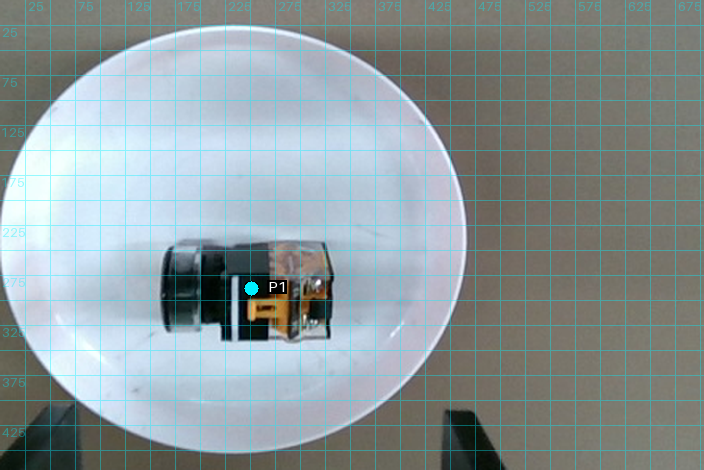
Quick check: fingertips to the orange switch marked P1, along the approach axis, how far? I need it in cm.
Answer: 7 cm
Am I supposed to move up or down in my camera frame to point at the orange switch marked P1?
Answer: Up
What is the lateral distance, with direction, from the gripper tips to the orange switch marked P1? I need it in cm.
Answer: Left 1 cm
